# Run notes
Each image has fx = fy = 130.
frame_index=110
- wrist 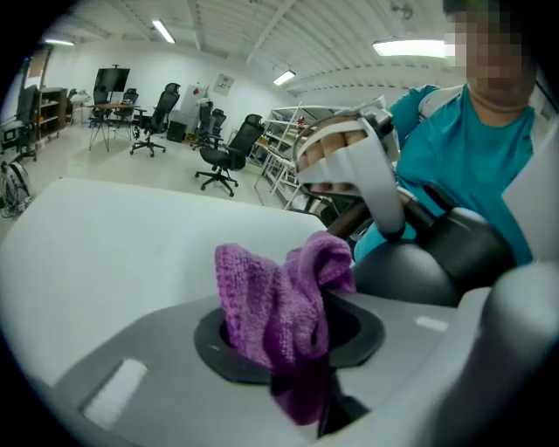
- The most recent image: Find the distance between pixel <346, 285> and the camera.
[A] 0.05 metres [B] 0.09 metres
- B
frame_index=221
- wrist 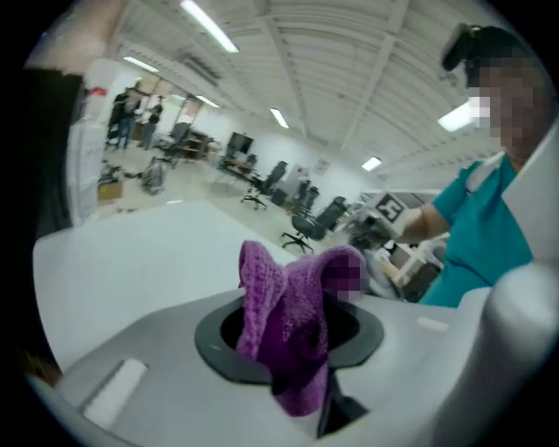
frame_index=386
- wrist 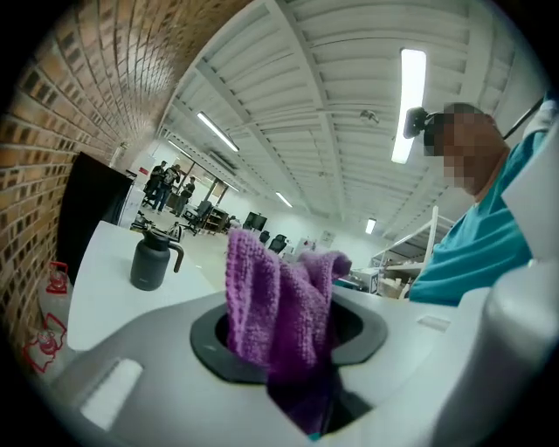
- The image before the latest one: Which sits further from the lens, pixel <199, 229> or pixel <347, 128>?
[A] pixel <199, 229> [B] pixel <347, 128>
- B
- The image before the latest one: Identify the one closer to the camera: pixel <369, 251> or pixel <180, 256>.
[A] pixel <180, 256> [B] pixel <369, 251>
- B
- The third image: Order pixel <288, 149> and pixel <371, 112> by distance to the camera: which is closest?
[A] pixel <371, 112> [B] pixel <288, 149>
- A
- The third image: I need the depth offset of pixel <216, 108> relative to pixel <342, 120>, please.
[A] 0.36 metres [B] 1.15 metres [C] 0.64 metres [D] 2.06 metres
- C
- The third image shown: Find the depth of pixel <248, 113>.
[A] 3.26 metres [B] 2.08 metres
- B
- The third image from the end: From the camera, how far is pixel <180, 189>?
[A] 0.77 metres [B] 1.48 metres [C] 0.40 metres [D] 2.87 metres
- B
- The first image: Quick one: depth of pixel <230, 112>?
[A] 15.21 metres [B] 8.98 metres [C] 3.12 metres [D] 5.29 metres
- C
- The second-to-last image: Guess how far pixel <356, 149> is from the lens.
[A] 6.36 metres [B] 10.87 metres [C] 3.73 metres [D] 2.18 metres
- C
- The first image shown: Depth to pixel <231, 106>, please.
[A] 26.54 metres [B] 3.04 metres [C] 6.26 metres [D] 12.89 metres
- B
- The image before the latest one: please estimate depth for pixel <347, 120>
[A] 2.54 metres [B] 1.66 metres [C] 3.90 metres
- A
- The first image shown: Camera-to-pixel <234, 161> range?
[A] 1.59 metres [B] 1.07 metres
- A
